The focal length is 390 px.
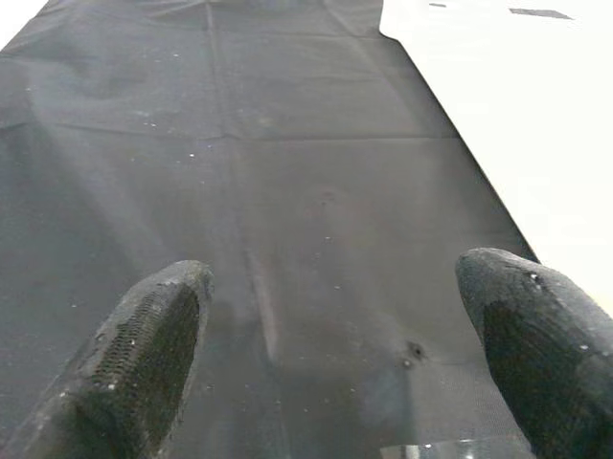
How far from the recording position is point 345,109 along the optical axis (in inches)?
12.11

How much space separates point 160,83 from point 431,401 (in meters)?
0.291

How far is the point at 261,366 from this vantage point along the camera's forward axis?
0.536ft

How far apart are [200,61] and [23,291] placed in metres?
0.243

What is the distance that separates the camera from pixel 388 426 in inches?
5.78

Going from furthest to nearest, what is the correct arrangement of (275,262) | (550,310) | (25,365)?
(275,262) → (25,365) → (550,310)

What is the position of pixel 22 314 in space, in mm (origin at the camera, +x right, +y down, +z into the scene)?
(-124, 37, 167)

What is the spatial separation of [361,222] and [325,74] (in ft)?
0.608

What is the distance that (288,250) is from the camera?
0.206m

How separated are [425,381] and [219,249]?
116 mm

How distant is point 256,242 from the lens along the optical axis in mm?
207

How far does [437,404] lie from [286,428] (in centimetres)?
6.0

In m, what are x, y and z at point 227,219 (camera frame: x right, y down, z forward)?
(-0.046, -0.005, 0.218)

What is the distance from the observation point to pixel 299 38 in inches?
15.68

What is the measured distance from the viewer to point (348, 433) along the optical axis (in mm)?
144

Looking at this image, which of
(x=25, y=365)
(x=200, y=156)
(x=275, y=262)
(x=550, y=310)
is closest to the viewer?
(x=550, y=310)

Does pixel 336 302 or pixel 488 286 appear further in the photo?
pixel 336 302

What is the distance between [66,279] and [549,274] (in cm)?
19.3

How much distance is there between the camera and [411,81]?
34.8 cm

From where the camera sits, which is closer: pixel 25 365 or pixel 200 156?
pixel 25 365

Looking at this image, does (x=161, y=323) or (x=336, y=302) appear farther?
(x=336, y=302)

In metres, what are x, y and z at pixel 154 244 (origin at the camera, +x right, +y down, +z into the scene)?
(-0.080, 0.008, 0.201)

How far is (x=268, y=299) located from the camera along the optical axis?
18.6cm
